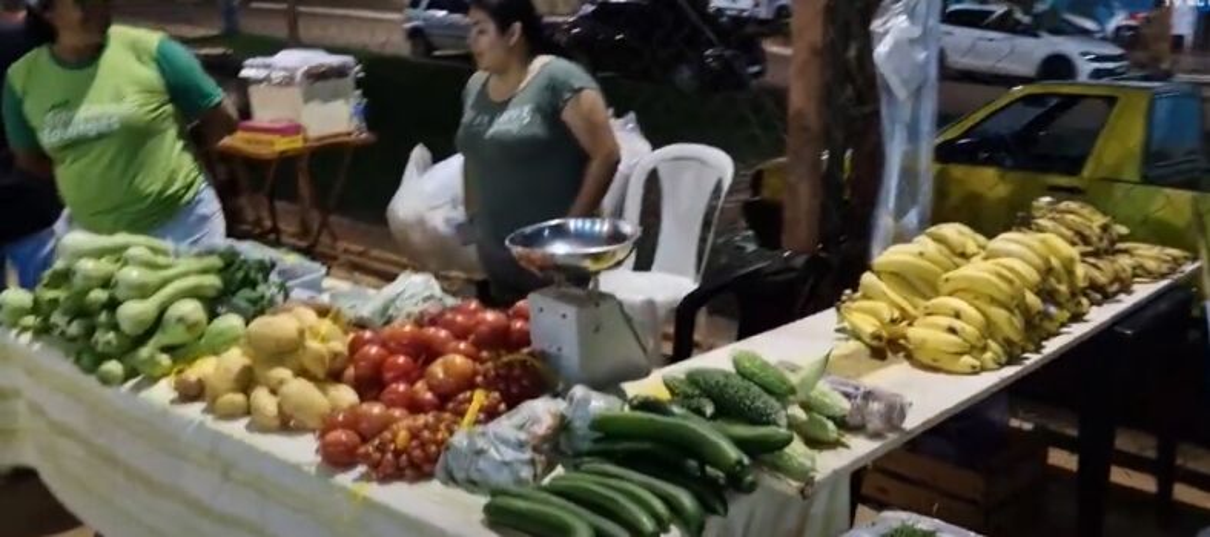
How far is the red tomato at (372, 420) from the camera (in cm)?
238.1
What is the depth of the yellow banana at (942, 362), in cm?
297.5
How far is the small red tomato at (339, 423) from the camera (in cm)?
241.6
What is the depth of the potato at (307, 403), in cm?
253.9
